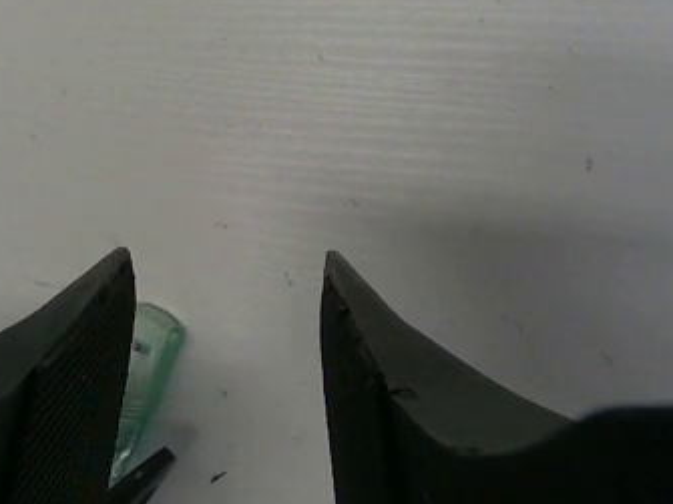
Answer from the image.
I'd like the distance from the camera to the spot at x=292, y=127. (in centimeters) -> 26.5
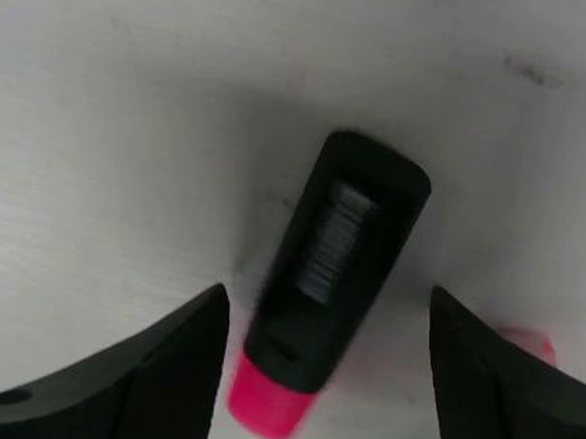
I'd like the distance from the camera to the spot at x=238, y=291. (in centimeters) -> 15.7
